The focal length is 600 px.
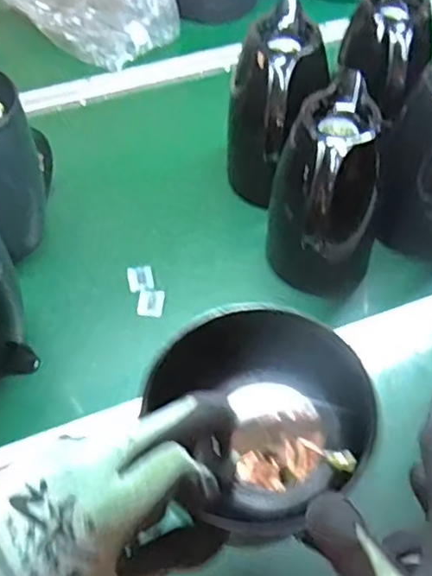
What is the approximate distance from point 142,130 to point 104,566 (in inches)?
30.08

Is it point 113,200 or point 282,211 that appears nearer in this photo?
point 282,211

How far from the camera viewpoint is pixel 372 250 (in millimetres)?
739

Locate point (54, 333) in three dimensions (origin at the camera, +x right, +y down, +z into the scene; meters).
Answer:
(-0.182, 0.056, 0.703)

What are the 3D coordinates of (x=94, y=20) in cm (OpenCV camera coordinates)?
(-18.5, -40.5, 104.3)

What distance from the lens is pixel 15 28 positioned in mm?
1090

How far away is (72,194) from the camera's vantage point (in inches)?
33.90

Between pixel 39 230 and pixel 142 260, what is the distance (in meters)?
0.133

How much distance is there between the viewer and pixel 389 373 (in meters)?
0.658

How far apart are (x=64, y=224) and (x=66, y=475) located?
1.956ft

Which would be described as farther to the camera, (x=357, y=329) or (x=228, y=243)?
(x=228, y=243)

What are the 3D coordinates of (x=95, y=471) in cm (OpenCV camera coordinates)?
(-5.4, 8.3, 26.5)

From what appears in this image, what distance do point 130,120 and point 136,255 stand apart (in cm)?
25.7

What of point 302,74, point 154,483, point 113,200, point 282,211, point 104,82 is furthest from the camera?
point 104,82

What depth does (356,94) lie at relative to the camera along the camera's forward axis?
644 millimetres

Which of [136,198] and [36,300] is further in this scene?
[136,198]

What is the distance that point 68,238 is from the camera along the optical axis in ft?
2.644

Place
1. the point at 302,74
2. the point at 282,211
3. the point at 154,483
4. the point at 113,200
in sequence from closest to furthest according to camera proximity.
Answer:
1. the point at 154,483
2. the point at 282,211
3. the point at 302,74
4. the point at 113,200

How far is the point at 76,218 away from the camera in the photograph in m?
0.831

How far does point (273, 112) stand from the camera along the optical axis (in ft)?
2.218

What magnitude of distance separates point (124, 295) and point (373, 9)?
1.439 feet

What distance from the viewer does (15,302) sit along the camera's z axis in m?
0.664

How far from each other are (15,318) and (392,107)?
0.478 meters
